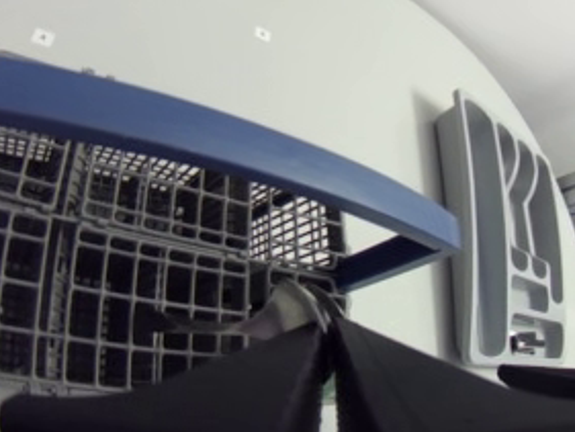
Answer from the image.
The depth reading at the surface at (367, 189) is 16 centimetres.
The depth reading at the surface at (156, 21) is 39 centimetres.
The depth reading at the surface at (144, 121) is 11 centimetres.
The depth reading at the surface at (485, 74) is 82 centimetres.
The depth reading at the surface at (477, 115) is 62 centimetres.
